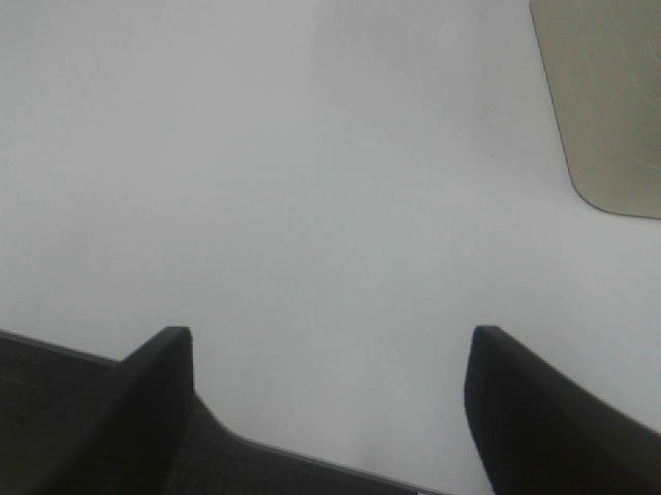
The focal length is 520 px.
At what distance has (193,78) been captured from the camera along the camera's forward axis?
469 mm

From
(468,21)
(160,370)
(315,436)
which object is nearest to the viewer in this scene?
(160,370)

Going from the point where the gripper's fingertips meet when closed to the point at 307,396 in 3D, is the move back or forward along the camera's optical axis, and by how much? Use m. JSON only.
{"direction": "forward", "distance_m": 0.205}

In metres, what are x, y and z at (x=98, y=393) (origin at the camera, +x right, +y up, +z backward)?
(-0.038, -0.027, -0.086)

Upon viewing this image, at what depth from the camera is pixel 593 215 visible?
419 mm

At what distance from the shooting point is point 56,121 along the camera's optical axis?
0.43 m

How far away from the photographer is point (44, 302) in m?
0.34

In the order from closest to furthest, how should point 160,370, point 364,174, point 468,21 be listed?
point 160,370 < point 364,174 < point 468,21

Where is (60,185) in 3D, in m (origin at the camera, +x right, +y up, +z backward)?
(-0.205, 0.034, -0.396)

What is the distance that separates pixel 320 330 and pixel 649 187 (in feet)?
0.88

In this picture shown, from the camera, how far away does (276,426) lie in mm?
314

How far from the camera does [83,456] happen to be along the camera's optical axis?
0.07 metres

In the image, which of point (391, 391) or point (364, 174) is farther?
point (364, 174)

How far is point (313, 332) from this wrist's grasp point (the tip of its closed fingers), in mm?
231

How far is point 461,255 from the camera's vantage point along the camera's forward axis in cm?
38.9

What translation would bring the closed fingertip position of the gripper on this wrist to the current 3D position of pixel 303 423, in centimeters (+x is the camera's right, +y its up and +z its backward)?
(-1.7, -8.7, -19.6)

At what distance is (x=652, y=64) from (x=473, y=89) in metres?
0.17

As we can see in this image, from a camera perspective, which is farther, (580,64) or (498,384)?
(580,64)

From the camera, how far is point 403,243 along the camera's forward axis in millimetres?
391

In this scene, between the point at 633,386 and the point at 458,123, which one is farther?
the point at 458,123

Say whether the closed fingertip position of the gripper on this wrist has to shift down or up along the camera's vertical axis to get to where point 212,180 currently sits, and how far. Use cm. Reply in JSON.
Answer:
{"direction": "up", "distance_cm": 7.0}

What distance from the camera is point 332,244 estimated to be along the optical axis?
0.39 meters

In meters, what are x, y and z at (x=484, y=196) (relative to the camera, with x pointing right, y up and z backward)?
(0.125, 0.027, -0.421)

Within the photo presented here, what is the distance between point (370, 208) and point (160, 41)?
0.27 m

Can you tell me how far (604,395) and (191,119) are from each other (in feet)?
1.23

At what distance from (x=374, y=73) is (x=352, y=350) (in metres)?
0.27
